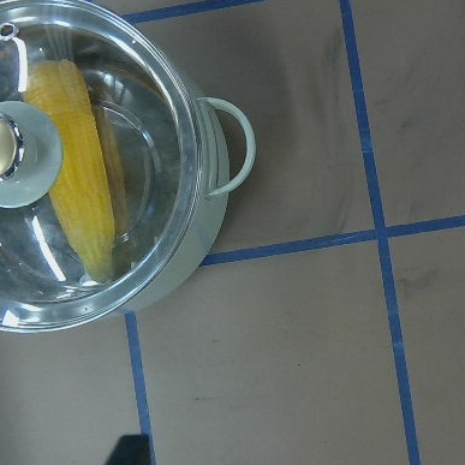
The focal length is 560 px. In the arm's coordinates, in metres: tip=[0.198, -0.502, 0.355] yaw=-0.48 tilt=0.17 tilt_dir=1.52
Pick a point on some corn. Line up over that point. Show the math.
Corn: pixel (57, 89)
Spot straight below the gripper: (316, 321)
Gap right in the image ≈ -0.201 m
Gap up in the image ≈ 0.193 m
Image right, in the arm's axes = (cos(yaw), sin(yaw)) = (cos(-0.48), sin(-0.48)) = (0.887, -0.462)
Image up, in the arm's axes = (-sin(yaw), cos(yaw)) = (0.462, 0.887)
Move = gap right · image right + gap up · image up = -0.201 · (0.887, -0.462) + 0.193 · (0.462, 0.887) = (-0.089, 0.264) m
Target = tip + move = (0.198, -0.502) + (-0.089, 0.264) = (0.109, -0.238) m
Length of the move = √((-0.089)² + 0.264²) = 0.279 m
Already lined up (within 0.02 m)? 0.279 ≥ 0.02, so no
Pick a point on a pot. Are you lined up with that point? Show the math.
Pot: pixel (22, 127)
Spot straight below the gripper: (316, 321)
Gap right in the image ≈ -0.185 m
Gap up in the image ≈ 0.141 m
Image right, in the arm's axes = (cos(yaw), sin(yaw)) = (cos(-0.48), sin(-0.48)) = (0.887, -0.462)
Image up, in the arm's axes = (-sin(yaw), cos(yaw)) = (0.462, 0.887)
Move = gap right · image right + gap up · image up = -0.185 · (0.887, -0.462) + 0.141 · (0.462, 0.887) = (-0.099, 0.211) m
Target = tip + move = (0.198, -0.502) + (-0.099, 0.211) = (0.099, -0.291) m
Length of the move = √((-0.099)² + 0.211²) = 0.233 m
Lined up (within 0.02 m)? 0.233 ≥ 0.02, so no
